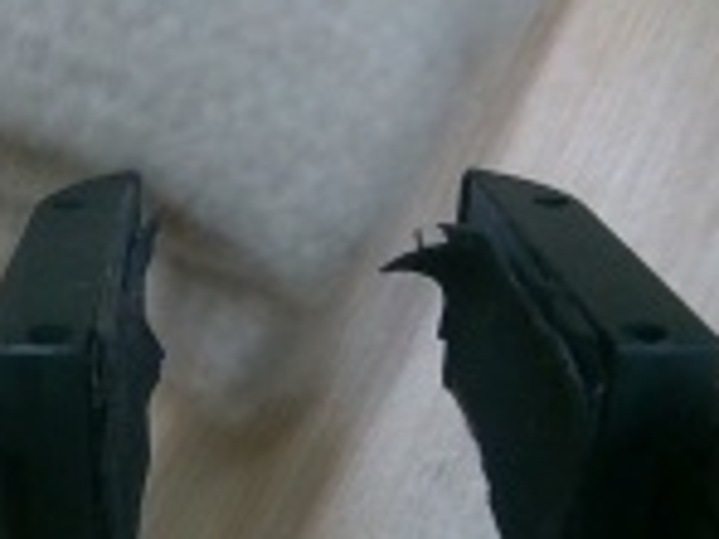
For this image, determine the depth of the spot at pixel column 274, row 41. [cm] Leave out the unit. 10
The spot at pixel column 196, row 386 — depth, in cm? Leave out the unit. 12
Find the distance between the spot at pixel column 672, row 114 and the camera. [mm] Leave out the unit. 151
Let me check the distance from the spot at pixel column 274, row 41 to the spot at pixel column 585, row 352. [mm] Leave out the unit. 43
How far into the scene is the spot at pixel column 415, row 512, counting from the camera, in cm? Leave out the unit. 13
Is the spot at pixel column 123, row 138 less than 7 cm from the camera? No.
